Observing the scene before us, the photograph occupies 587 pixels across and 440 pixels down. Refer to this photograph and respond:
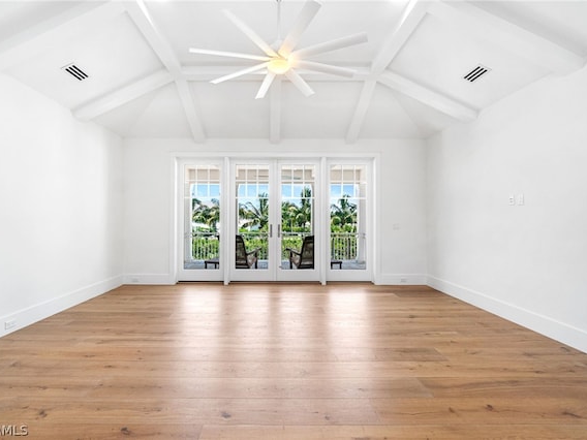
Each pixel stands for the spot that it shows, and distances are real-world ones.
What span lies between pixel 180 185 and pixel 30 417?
4.60 meters

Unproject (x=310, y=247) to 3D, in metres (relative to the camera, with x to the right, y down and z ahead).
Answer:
(0.32, 0.53, 5.91)

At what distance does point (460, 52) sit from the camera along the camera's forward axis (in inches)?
139

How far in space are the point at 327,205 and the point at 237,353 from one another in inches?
147

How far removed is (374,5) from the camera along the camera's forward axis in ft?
10.8

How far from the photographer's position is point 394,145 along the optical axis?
5.85 metres

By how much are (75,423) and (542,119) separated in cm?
477

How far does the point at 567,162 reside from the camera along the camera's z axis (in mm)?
3042

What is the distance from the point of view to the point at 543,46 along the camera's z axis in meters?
2.91

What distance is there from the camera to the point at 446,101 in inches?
173

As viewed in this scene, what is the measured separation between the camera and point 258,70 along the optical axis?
347cm

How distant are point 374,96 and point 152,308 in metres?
4.63

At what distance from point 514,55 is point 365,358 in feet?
11.3

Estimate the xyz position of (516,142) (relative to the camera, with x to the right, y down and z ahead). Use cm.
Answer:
(263, -92, 369)

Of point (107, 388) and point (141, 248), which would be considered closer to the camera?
point (107, 388)

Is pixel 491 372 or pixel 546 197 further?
pixel 546 197

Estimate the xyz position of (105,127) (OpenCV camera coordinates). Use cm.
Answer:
(-314, -155, 502)

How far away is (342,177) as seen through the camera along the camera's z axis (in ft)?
19.8

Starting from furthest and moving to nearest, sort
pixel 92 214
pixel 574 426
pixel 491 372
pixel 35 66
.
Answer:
1. pixel 92 214
2. pixel 35 66
3. pixel 491 372
4. pixel 574 426

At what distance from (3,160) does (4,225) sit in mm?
664

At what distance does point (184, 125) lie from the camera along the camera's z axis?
5.42 metres

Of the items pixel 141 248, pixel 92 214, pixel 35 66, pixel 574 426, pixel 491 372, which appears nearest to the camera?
pixel 574 426

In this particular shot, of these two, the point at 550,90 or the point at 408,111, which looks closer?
the point at 550,90
